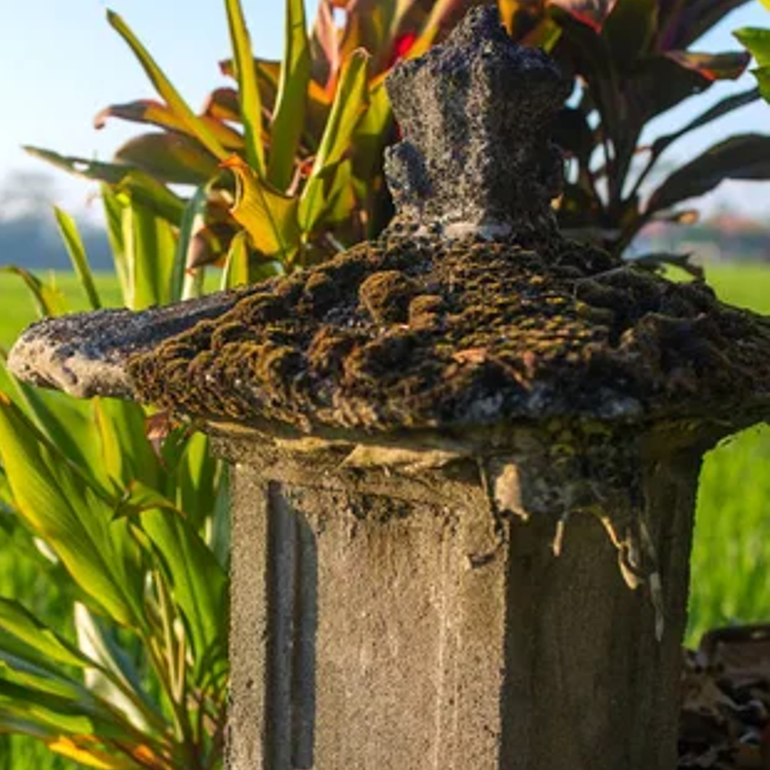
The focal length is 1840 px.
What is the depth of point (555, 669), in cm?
118.6
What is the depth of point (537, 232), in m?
1.183
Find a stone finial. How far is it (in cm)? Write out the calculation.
Location: (478, 135)
Edge pixels: (478, 234), (480, 8)
Size in pixels = sqrt((480 - 478)**2 + (234 - 8)**2) = 226 px
Real size ~ 14.4 cm
Distance from the camera = focal length * real size / size in pixels = 1840 * 14.4 / 226 = 117.2 cm
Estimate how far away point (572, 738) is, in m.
1.220
